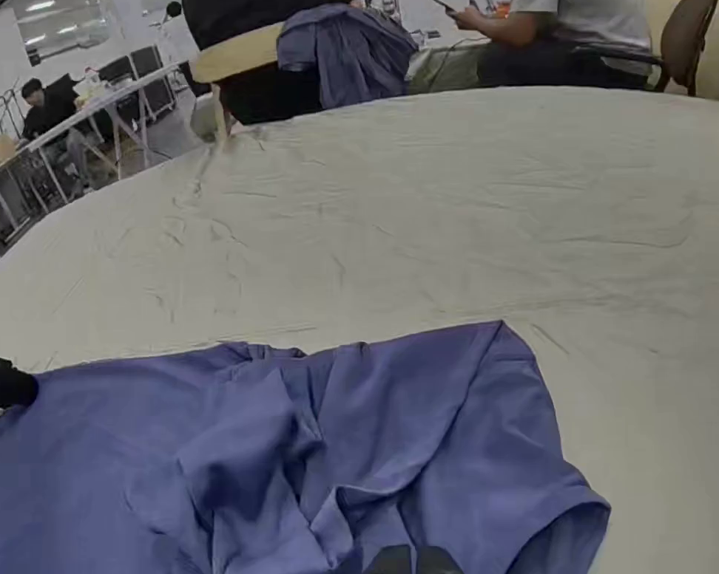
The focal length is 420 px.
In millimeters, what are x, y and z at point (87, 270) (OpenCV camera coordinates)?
(-416, -43, 569)

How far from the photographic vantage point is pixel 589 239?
0.340m

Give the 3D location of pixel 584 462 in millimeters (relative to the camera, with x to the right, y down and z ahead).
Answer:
(120, 91, 188)

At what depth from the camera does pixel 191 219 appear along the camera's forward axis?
581 mm

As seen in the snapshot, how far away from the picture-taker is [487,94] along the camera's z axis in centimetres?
81.2

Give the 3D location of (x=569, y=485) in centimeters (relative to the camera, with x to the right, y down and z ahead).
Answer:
(10.0, 9.3, 16.7)

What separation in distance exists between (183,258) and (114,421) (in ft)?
0.771

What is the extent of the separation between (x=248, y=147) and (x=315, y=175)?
30.3 cm

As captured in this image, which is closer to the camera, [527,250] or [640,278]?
[640,278]

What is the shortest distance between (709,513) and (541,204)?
1.084ft

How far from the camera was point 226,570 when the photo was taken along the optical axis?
0.512 feet

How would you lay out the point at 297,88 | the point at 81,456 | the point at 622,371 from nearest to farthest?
the point at 622,371 < the point at 81,456 < the point at 297,88

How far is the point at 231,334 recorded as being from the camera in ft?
1.143

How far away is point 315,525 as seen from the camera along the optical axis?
0.179m

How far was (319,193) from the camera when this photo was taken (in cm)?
53.0

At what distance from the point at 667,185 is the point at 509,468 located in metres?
0.416

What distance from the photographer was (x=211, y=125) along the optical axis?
6.480 feet

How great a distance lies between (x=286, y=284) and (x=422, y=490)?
0.794 feet

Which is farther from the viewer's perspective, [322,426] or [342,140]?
[342,140]

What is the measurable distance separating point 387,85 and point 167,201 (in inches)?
24.22

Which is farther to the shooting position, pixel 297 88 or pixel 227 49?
pixel 297 88

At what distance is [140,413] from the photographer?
0.982 ft

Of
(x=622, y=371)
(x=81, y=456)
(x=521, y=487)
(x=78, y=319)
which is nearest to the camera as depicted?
(x=521, y=487)
